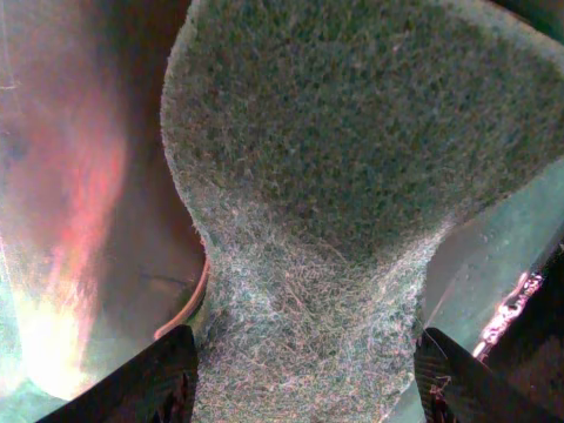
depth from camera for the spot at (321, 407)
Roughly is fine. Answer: ~10cm.
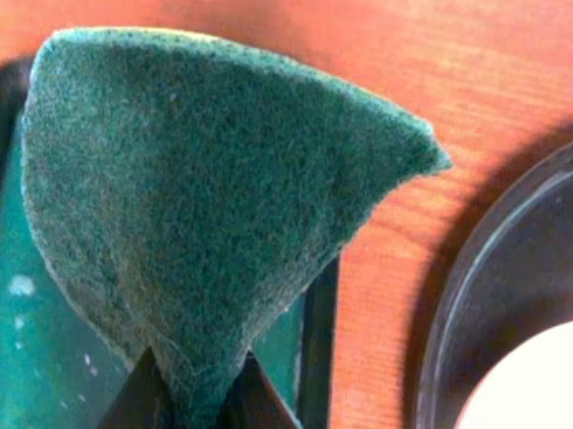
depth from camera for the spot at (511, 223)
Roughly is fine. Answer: ~32cm.
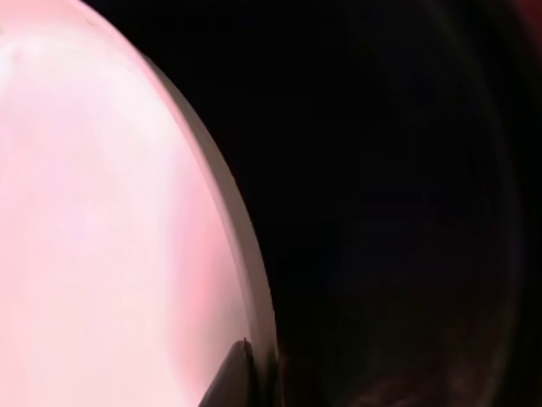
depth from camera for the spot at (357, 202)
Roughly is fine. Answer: ~20cm.
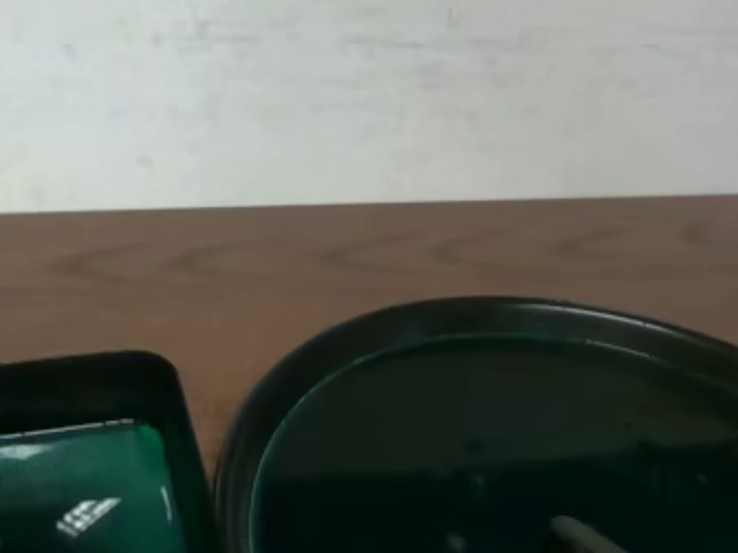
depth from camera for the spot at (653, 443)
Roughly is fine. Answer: ~40cm.
